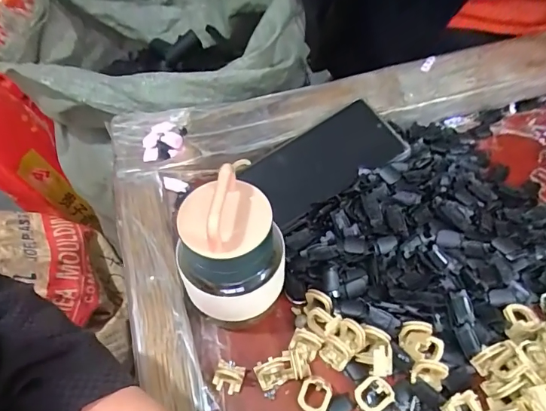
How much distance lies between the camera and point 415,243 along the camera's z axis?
340 millimetres

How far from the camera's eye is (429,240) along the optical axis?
1.125 feet

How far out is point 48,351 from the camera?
0.231 metres

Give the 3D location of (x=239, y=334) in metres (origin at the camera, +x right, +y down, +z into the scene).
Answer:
(-0.027, 0.103, 0.331)

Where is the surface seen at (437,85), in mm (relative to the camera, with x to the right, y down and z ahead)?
(159, -115, 446)

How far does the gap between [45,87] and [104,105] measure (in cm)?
8.3

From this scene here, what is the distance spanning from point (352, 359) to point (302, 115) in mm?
234

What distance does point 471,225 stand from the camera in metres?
0.351

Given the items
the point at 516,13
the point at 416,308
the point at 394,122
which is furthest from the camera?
the point at 516,13

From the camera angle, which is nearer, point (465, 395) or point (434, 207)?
point (465, 395)

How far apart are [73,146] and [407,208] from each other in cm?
51.0

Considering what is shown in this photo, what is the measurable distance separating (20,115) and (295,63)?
20.43 inches

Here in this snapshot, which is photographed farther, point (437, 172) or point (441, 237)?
point (437, 172)

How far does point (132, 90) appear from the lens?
49.4 cm

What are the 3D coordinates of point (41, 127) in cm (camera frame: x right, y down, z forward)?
(-42.9, -14.3, 77.0)

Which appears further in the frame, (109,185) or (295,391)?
(109,185)

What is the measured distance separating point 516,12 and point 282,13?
275 mm

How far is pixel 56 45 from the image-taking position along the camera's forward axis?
2.135 feet

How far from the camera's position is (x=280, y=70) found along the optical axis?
0.517 metres

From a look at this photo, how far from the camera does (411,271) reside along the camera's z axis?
1.093 ft

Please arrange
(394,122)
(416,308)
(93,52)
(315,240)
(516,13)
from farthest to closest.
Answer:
(93,52) > (516,13) > (394,122) > (315,240) > (416,308)

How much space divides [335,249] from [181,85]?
0.897ft

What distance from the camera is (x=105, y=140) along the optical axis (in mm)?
614
